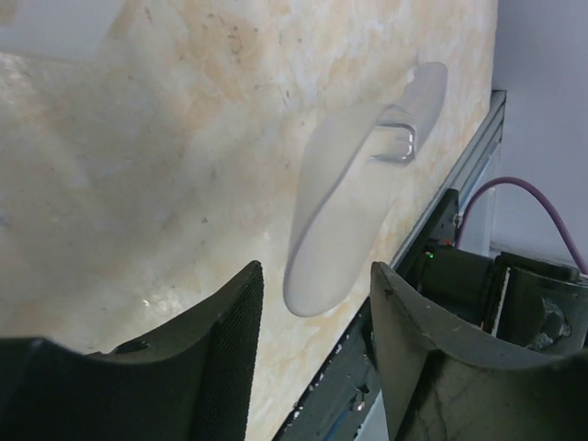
From the camera's viewpoint, is the spot at pixel <162, 263> closer in than the spot at pixel <47, 144>?
1) Yes 2) No
2)
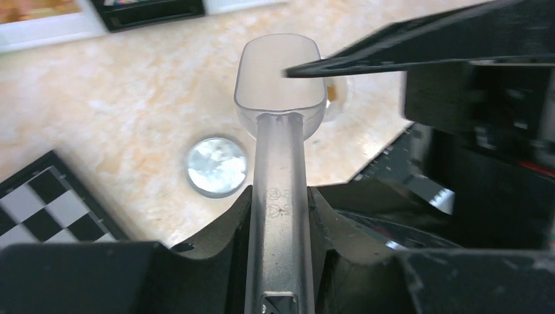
From the camera's viewpoint, is the spot at pixel <284, 141> closer in than the spot at pixel <353, 38>?
1) No 2) Yes
2)
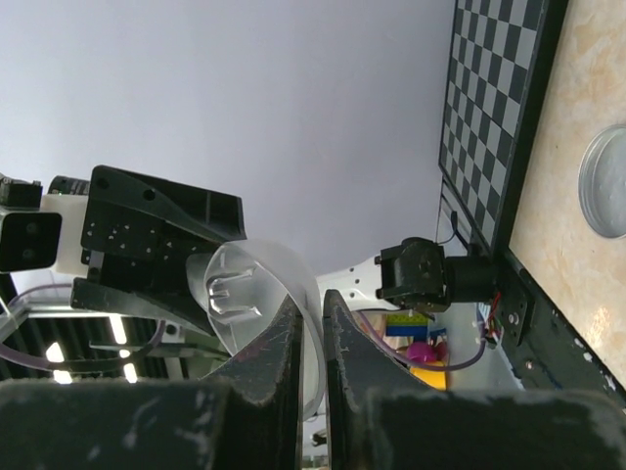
From the camera's viewpoint, is the spot at pixel <545, 256> closer in than the spot at pixel <271, 67>?
1) Yes 2) No
1)
